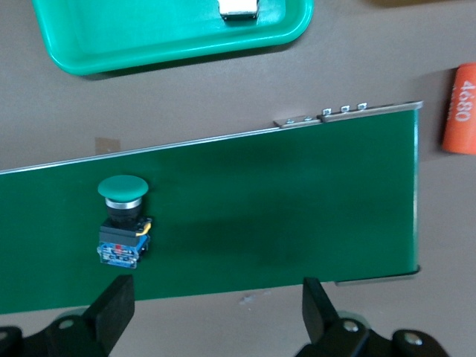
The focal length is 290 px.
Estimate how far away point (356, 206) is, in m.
0.251
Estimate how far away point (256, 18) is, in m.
0.275
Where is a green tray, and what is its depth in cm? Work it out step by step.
Location: (91, 36)
Edge pixels: (43, 37), (296, 37)
Size in pixels = 296 - 43 = 253 px
Physical size ≈ 23.7 cm
Depth = focal length · physical size / size in pixels = 290 · 23.7 / 253 = 27.2 cm
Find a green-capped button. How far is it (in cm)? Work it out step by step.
Location: (121, 187)
Edge pixels: (98, 188), (148, 188)
Size in pixels = 148 - 98 = 50 px
Physical size ≈ 4.2 cm
Depth = focal length · physical size / size in pixels = 290 · 4.2 / 50 = 24.4 cm
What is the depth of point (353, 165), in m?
0.241
